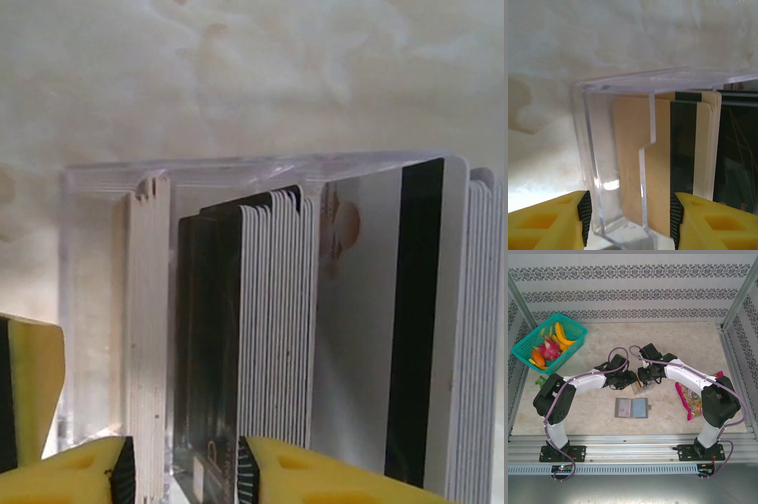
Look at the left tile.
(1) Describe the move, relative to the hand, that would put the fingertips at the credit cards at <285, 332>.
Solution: To touch the credit cards at <285, 332>, the robot must shift its gripper 0.9 inches right, 0.5 inches up and 1.0 inches forward.
